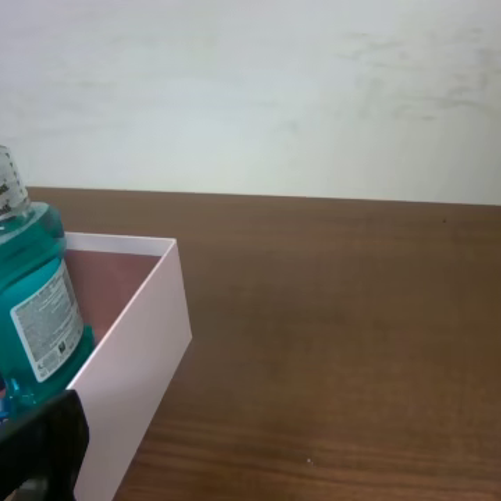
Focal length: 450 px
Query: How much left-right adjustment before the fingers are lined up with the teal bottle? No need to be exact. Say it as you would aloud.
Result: left: one hundred sixty millimetres
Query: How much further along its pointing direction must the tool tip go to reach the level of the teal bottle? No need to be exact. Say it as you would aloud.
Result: one hundred forty-one millimetres
